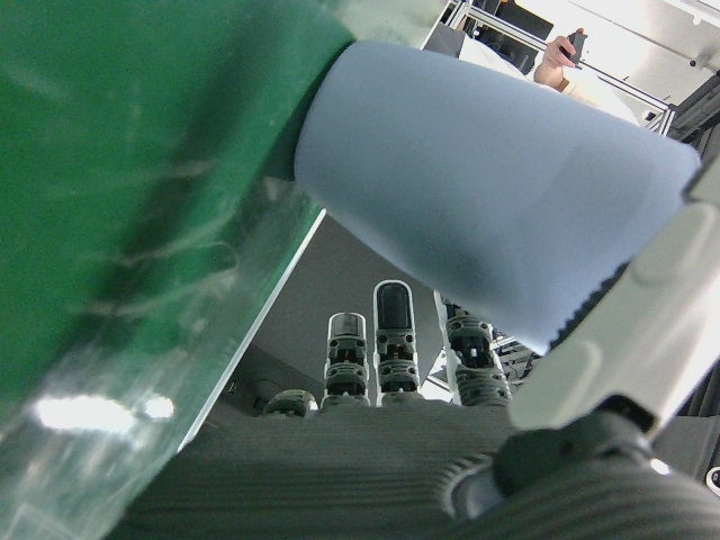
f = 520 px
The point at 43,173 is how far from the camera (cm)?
About 6.4 cm from the camera.
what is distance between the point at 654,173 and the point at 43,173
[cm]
About 11.5 cm, straight-line.
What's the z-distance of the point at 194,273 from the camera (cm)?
Roughly 13.0 cm from the viewpoint.
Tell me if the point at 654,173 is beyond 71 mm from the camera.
yes
